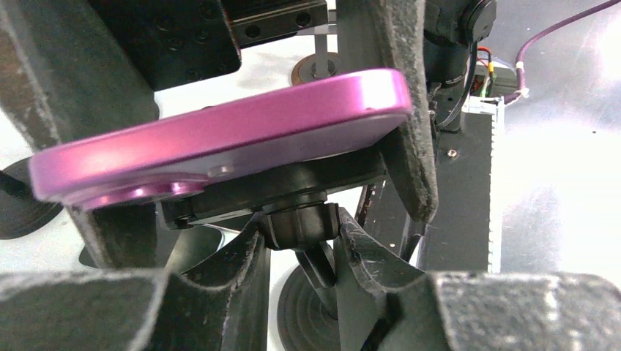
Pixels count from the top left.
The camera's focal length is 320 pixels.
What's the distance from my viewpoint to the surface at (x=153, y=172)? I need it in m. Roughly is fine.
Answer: 0.05m
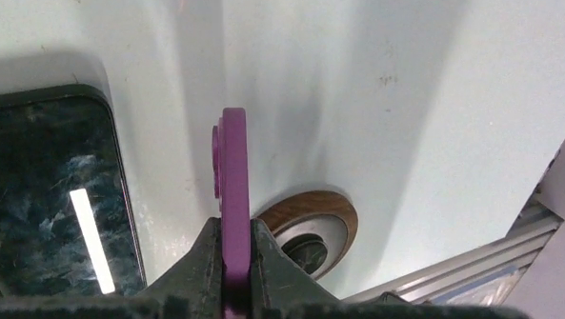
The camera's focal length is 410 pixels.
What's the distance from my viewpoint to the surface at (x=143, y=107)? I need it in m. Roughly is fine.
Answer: 0.17m
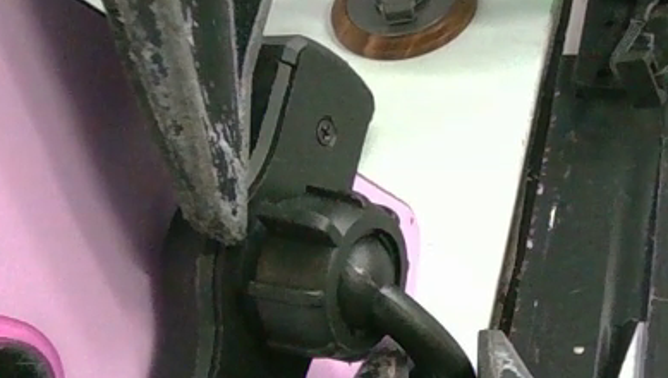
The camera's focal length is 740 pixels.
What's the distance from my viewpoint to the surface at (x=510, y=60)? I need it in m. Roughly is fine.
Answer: 0.43m
